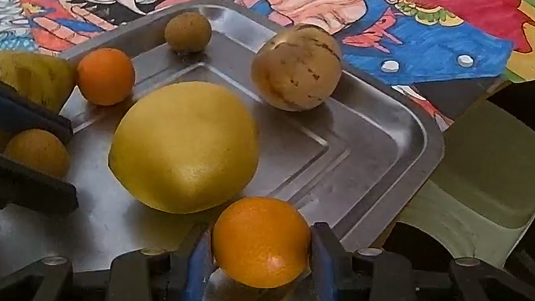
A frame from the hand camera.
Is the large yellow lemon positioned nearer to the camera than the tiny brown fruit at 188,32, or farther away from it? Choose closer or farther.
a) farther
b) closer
b
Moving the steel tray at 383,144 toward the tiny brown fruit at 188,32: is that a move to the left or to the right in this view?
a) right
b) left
b
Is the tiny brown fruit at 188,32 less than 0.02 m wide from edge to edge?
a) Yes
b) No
b
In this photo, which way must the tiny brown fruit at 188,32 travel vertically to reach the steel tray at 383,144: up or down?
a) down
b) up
a
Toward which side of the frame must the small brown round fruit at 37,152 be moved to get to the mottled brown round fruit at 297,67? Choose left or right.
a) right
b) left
a
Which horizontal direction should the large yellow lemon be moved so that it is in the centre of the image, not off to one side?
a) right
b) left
a
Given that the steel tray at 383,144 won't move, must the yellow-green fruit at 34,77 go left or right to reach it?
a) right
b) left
a
